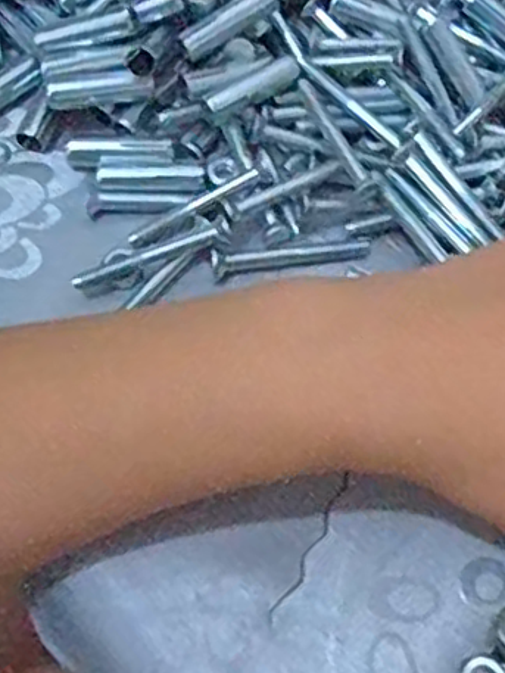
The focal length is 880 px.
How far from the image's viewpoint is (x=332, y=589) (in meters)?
0.269

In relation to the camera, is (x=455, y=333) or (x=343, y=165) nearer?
(x=455, y=333)

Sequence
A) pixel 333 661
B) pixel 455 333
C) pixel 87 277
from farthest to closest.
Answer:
1. pixel 87 277
2. pixel 333 661
3. pixel 455 333

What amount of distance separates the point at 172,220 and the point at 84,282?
38mm

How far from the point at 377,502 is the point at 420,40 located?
17.0 cm

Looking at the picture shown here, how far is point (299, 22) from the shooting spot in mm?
351

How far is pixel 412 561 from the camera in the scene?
0.273 metres

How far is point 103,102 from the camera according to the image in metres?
0.325

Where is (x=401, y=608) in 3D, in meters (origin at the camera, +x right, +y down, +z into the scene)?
(0.044, 0.080, 0.268)

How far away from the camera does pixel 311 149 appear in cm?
32.6

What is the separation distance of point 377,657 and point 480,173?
16.6cm

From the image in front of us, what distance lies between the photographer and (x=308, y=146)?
1.065 feet

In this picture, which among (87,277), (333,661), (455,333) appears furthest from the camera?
(87,277)

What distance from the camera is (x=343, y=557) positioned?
0.895 ft

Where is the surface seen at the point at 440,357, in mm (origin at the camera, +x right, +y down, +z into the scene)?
(46, 5, 216)

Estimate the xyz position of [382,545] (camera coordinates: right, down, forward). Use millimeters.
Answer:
(40, 63, 274)

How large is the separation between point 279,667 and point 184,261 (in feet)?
0.433

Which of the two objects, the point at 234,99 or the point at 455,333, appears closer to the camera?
the point at 455,333

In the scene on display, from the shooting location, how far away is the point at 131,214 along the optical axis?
1.038ft

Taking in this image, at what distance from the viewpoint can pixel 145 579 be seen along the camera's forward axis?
270 mm

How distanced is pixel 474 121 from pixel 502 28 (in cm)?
5.5

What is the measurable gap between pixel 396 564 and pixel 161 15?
8.38 inches

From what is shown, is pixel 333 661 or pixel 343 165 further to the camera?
pixel 343 165
